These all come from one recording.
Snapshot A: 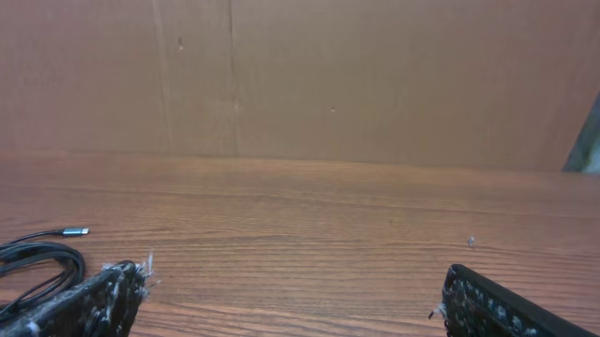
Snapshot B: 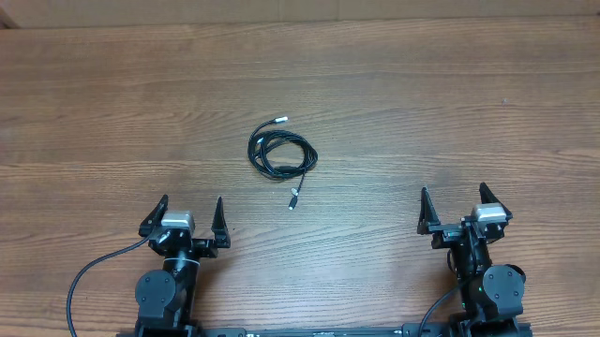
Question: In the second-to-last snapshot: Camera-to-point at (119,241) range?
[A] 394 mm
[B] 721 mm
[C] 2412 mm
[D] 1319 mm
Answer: A

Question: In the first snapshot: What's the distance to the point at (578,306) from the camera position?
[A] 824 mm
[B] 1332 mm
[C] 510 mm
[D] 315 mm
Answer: D

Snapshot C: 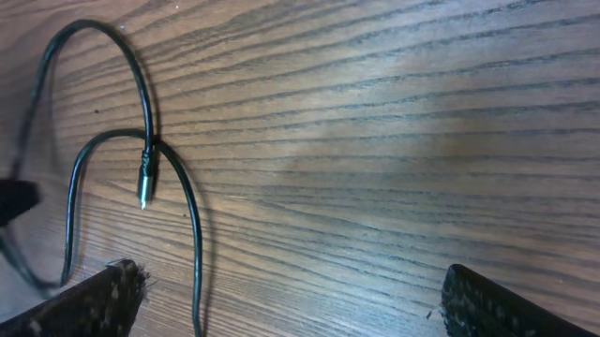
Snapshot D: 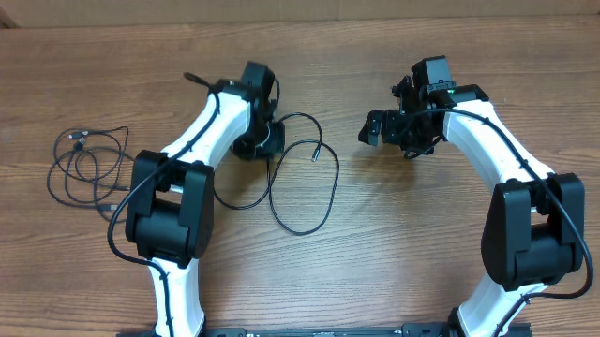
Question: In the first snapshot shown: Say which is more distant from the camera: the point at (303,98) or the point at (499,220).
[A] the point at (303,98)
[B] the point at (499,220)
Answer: A

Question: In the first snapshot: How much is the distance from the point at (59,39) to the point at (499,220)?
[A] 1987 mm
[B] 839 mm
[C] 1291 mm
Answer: B

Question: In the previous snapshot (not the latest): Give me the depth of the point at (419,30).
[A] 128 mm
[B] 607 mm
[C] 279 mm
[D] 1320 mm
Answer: A

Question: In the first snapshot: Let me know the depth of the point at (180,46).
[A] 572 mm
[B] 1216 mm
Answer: A

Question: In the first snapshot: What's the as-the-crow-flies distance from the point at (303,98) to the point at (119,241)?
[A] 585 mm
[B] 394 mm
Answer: B

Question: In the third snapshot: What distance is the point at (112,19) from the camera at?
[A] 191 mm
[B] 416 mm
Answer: A

